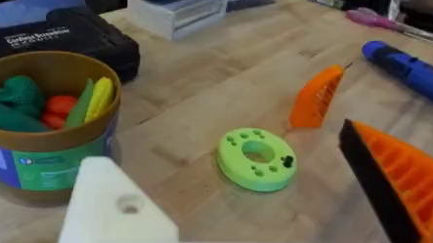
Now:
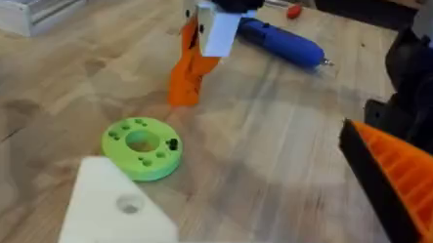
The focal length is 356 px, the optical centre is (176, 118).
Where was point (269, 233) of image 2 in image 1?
out of view
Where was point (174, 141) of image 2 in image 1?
[289, 159]
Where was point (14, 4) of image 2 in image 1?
[163, 10]
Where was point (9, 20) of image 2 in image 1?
[156, 23]
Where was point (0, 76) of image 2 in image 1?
[142, 71]
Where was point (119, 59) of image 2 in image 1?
[247, 71]
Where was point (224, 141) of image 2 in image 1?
[342, 171]
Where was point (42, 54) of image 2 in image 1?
[178, 57]
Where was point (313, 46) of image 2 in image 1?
out of view
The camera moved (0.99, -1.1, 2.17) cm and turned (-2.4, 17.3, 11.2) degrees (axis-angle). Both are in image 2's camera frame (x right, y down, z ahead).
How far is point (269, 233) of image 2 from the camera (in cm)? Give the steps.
Same point in image 1: out of view, so can't triangulate
Estimated depth ≈ 34.0 cm
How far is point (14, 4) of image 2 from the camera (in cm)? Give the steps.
Same point in image 1: (163, 10)
Lens distortion: small
Without the rotation = (163, 10) rotated by (2.4, -17.3, -11.2) degrees = (26, 1)
Parallax in x = 26 - 14 = 12 px
Pixels from centre = 26 - 176 = -150 px
Depth = (focal length · move right - pixels from centre · move ahead) / parallax = (356 · 0.99 - (-150) · 2.17) / 12 = (352.44 - (-325.5)) / 12 = 677.94 / 12 = 56.5 cm
